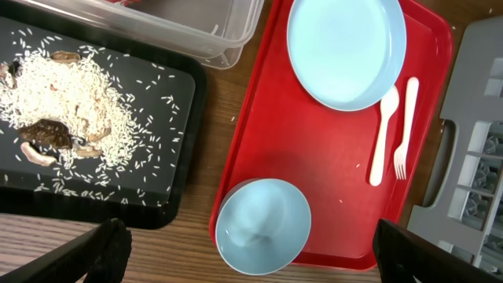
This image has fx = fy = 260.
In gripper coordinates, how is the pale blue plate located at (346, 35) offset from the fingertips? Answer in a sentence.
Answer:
Your fingertips get to the pale blue plate located at (346, 35) if you move the hand 5.1 in to the right, 2.0 in up and 12.1 in forward.
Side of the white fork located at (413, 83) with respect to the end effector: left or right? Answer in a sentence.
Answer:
With the gripper as reference, the white fork sits to the right.
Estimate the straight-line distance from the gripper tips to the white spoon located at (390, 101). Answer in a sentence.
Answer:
Distance from the claw tips to the white spoon is estimated at 14.2 in.
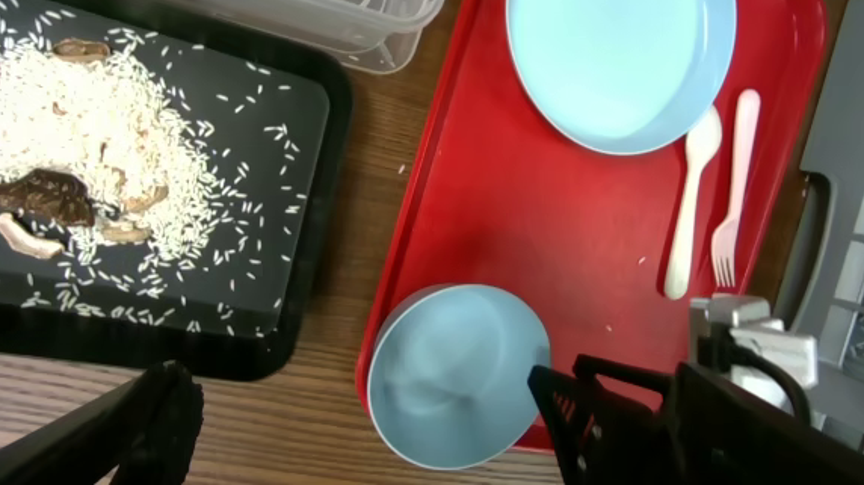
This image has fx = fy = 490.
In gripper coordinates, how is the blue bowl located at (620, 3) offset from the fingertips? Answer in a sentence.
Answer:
Your fingertips get to the blue bowl located at (620, 3) if you move the hand 5.2 in to the right, 2.1 in up and 12.1 in forward.
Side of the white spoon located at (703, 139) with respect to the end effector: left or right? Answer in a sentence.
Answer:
With the gripper as reference, the white spoon sits to the right.
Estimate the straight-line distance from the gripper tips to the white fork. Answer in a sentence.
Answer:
Distance from the claw tips to the white fork is estimated at 15.7 in.
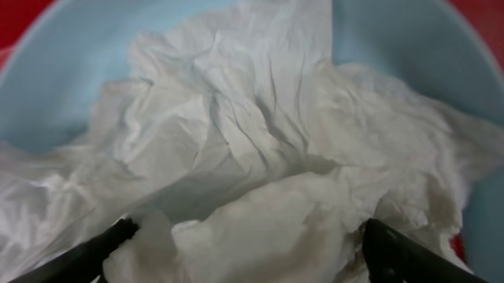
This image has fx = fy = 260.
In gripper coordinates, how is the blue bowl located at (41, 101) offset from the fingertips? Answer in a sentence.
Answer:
Your fingertips get to the blue bowl if you move the hand 2.9 in to the left, 1.8 in up and 0.6 in forward.
